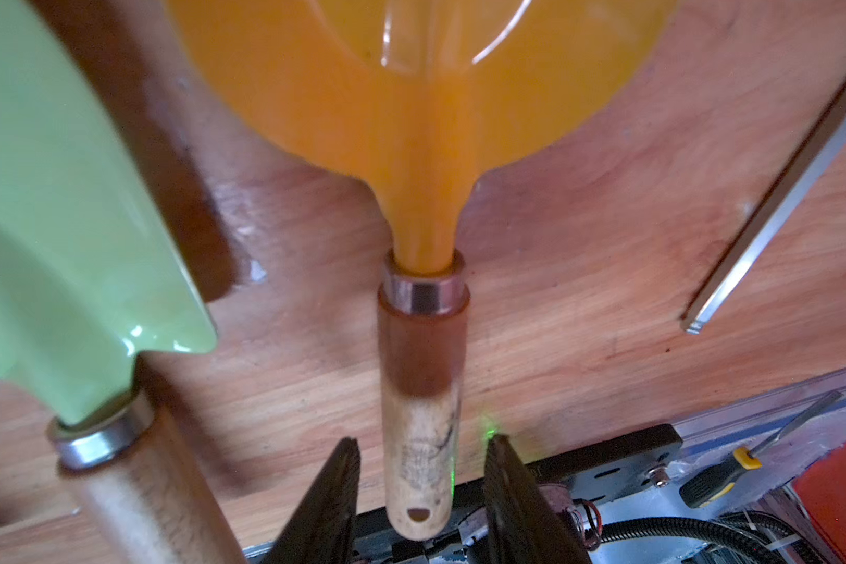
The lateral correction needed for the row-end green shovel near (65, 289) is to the left.
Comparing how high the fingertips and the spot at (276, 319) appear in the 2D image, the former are lower.
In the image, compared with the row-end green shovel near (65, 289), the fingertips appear lower.
